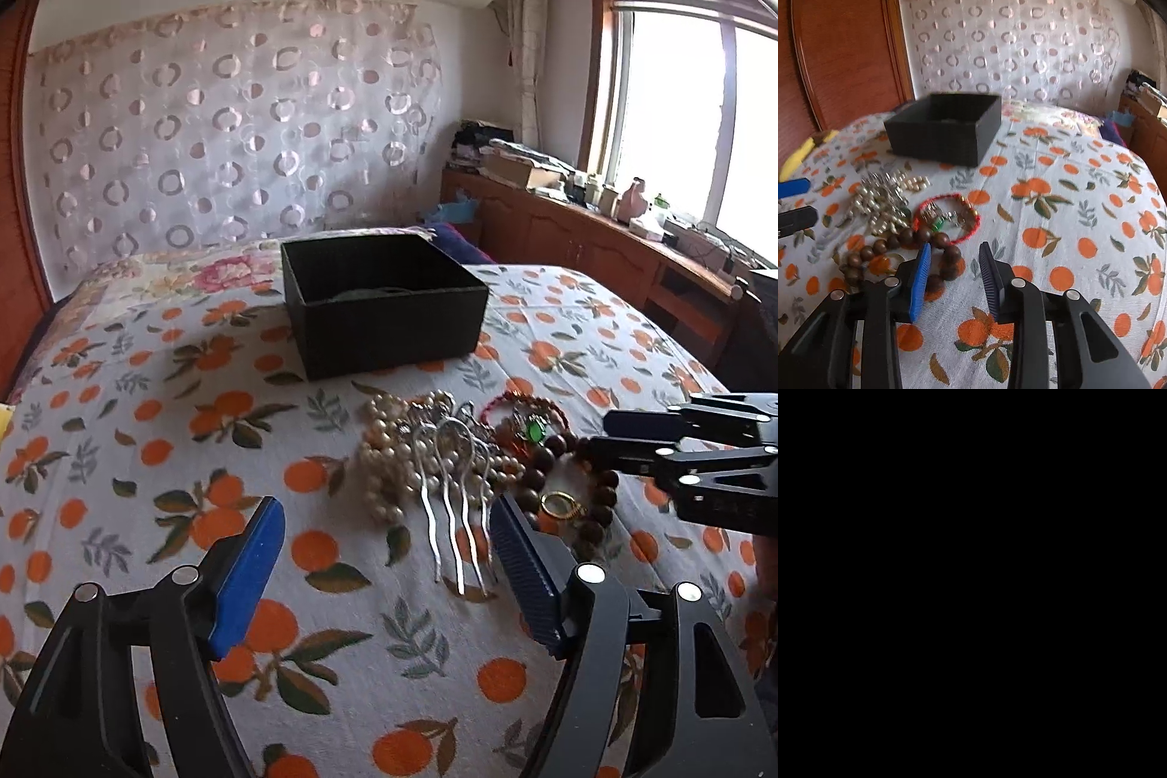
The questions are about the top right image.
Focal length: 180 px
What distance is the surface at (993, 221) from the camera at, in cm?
16.1 centimetres
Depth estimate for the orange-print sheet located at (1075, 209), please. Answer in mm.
166 millimetres
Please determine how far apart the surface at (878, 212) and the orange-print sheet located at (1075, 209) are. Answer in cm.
19.7 centimetres
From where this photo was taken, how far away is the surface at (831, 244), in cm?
14.3 centimetres
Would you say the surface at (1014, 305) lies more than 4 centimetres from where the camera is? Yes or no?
yes
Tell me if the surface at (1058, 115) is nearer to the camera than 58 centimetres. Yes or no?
no
